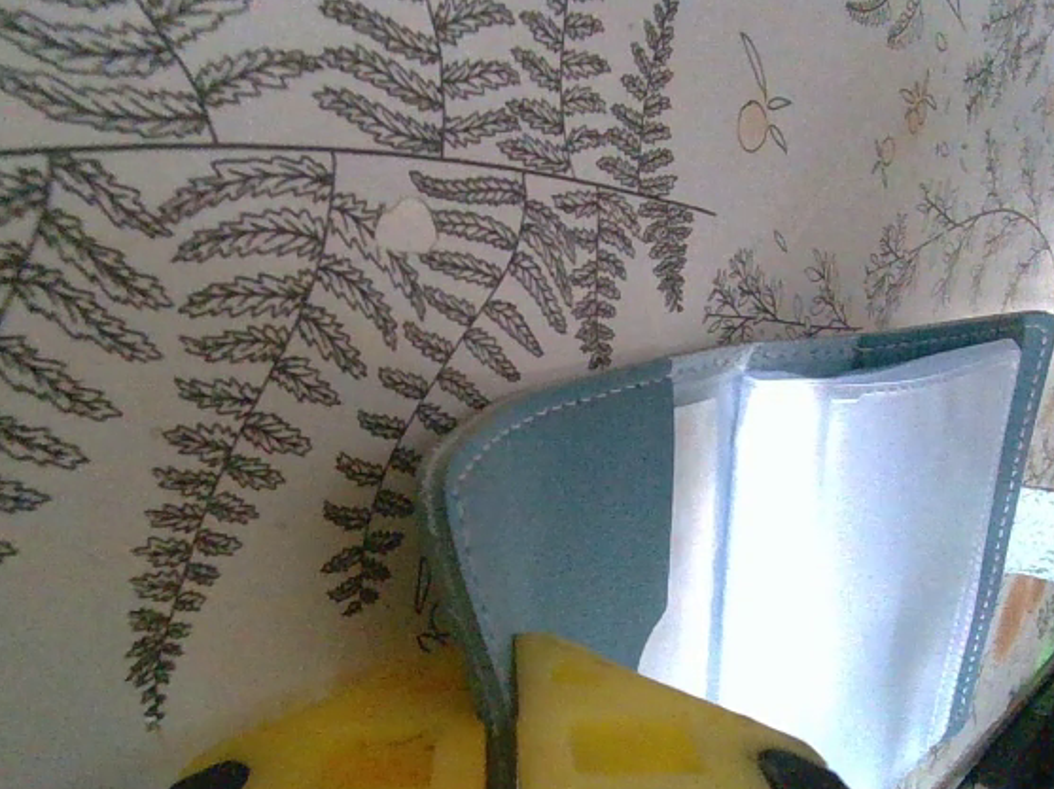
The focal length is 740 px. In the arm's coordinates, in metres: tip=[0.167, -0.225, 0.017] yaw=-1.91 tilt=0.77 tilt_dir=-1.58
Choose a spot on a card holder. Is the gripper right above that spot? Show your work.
Card holder: pixel (559, 526)
Spot straight below the gripper: (477, 661)
Error right in the image ~ 0.010 m
Error up in the image ~ 0.017 m
Image right, in the arm's axes = (cos(yaw), sin(yaw)) = (cos(-1.91), sin(-1.91)) = (-0.333, -0.943)
Image up, in the arm's axes = (-sin(yaw), cos(yaw)) = (0.943, -0.333)
Move = error right * image right + error up * image up = 0.010 * (-0.333, -0.943) + 0.017 * (0.943, -0.333) = (0.013, -0.015) m
New position = tip + move = (0.167, -0.225) + (0.013, -0.015) = (0.180, -0.240) m
Length of the move = sqrt(0.013**2 + (-0.015)**2) = 0.01985 m
Lined up (within 0.02 m)? 0.01985 < 0.02, so yes
